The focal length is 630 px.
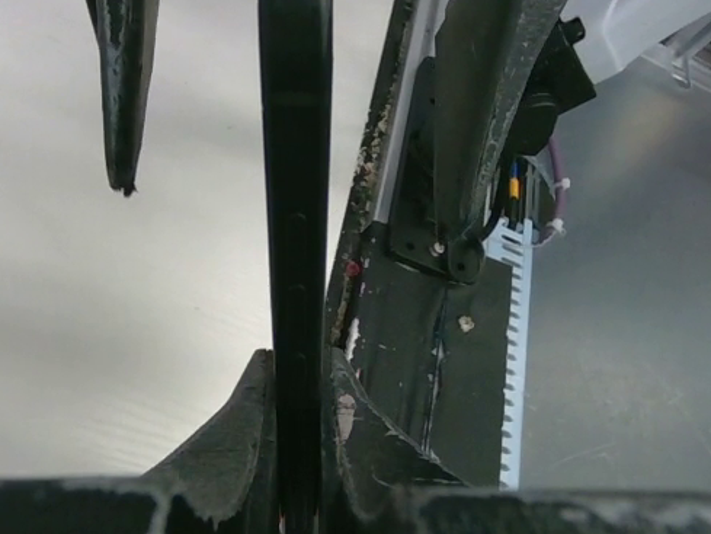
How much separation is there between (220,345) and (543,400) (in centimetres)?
22.2

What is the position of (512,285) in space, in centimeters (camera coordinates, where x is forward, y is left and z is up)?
(46.7, -11.3, -1.4)

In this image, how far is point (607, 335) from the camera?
48.4 centimetres

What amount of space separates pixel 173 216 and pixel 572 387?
29.4 centimetres

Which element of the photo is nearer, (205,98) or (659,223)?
(205,98)

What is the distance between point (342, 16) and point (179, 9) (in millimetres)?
136

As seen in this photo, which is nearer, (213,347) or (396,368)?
(213,347)

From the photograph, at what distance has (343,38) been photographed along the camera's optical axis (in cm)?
51.2

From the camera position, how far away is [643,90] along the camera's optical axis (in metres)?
0.653

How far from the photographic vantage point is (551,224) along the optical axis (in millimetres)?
506

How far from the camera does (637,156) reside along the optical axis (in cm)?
60.0

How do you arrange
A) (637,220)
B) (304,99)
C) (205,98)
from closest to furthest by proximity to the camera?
(304,99), (205,98), (637,220)

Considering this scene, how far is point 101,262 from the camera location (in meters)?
0.349

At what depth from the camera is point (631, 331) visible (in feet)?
1.628

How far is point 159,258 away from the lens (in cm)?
36.5

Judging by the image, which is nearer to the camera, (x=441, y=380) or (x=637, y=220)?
(x=441, y=380)

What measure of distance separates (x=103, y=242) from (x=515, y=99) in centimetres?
28.1

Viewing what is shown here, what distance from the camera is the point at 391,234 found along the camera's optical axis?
0.434 meters

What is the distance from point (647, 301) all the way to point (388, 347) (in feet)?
0.795

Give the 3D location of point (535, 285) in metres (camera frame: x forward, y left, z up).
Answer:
(0.477, -0.132, -0.014)

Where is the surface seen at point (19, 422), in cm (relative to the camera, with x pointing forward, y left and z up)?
(29.7, 16.7, -7.7)

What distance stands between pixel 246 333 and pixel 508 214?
0.239 metres

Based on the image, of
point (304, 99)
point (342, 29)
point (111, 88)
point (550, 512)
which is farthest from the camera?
point (342, 29)
